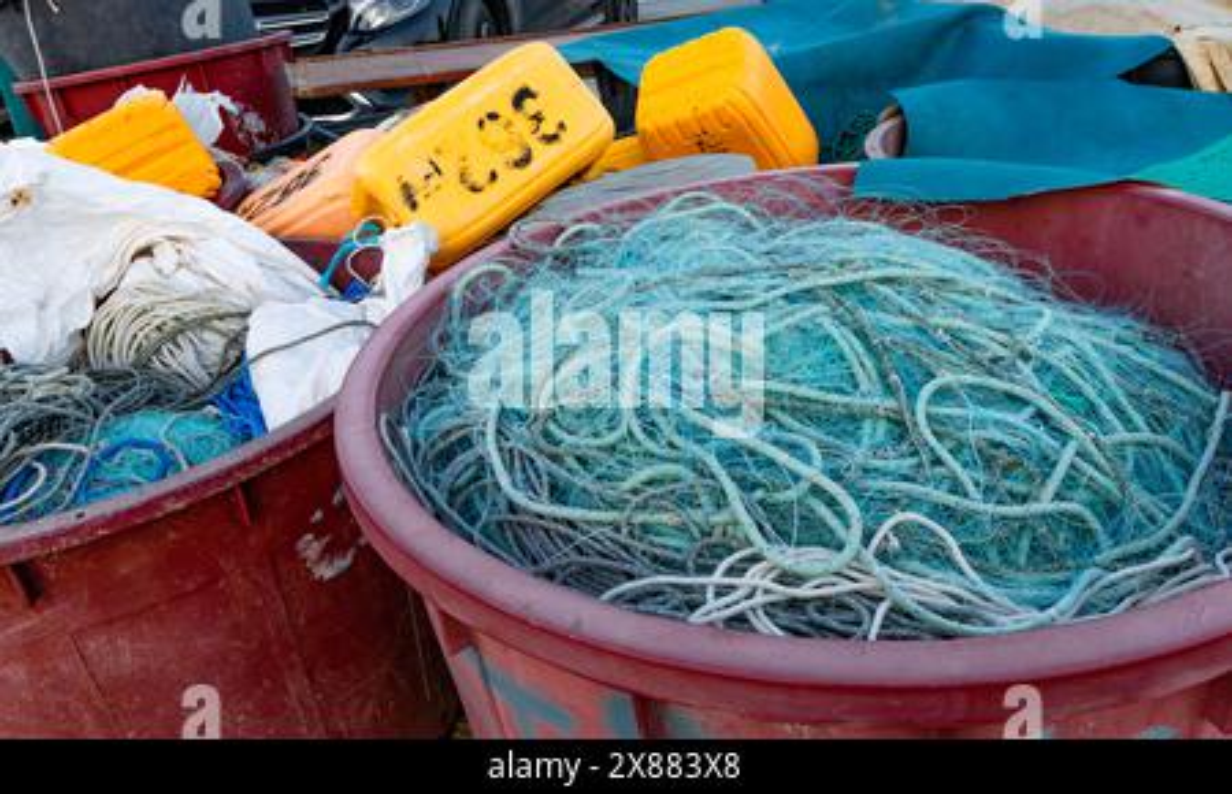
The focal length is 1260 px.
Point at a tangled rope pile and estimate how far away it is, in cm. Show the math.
Position in the image: (168, 335)
Opposite edges: (88, 329), (245, 335)
Span in the image = √((245 − 88)² + (335 − 329)²) = 157 px
True span ≈ 23.5 cm
Distance = focal length × true span ÷ span in the image = 1260 × 23.5 ÷ 157 = 188.6 cm
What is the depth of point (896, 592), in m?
1.201
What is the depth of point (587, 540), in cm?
130.8
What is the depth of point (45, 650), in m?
1.494
